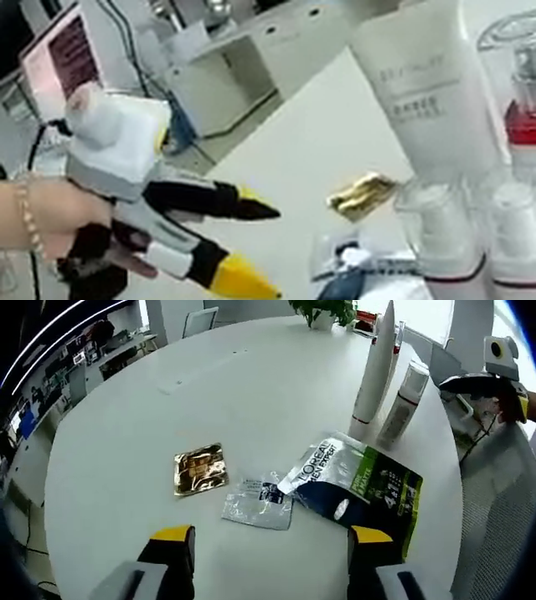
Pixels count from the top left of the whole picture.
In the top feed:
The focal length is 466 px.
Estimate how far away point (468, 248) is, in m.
0.190
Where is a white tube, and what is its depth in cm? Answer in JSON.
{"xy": [431, 90], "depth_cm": 21.1}
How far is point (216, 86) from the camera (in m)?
3.919
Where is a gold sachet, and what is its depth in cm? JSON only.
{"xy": [365, 196], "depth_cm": 46.8}
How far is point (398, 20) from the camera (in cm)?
20.5
